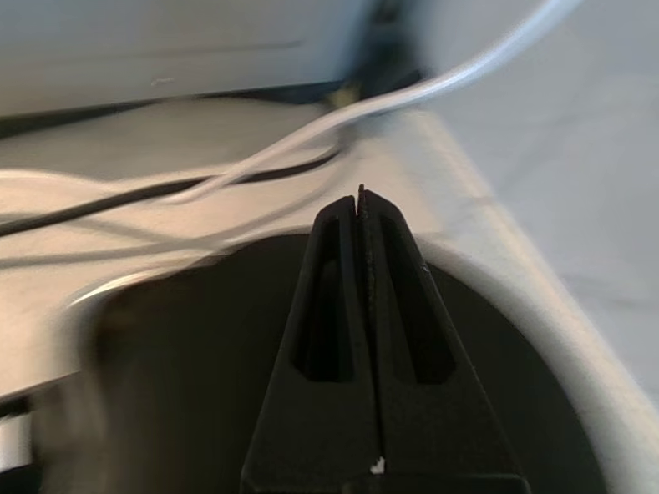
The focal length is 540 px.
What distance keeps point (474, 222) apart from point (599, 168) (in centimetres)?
9.9

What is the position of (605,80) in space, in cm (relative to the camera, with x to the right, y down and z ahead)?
(15.2, -9.2, 29.8)

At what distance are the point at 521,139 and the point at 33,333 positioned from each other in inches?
12.42

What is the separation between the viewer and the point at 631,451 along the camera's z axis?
0.322 meters

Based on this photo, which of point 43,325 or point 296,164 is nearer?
point 43,325

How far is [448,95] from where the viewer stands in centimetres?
40.6

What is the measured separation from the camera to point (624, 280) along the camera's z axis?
31.7 centimetres

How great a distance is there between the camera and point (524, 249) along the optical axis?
0.371 meters

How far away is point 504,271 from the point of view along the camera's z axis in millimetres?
381

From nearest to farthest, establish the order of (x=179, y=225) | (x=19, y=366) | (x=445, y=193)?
(x=19, y=366) → (x=179, y=225) → (x=445, y=193)

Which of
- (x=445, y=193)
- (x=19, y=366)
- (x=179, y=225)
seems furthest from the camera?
(x=445, y=193)

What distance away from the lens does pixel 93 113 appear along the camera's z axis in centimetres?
34.1

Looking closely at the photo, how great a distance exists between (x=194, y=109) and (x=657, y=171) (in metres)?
0.288

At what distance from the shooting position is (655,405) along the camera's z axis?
319mm

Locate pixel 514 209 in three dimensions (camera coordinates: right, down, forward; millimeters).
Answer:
(127, -26, 375)

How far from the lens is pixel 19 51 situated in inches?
10.88

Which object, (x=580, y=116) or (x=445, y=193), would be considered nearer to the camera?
(x=580, y=116)

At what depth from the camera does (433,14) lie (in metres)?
0.396

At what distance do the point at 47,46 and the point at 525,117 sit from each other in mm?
288

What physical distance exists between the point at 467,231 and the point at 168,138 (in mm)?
222

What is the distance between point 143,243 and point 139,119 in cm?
9.0

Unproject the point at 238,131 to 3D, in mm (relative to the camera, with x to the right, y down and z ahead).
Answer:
(-65, -82, 379)

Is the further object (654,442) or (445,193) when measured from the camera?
(445,193)
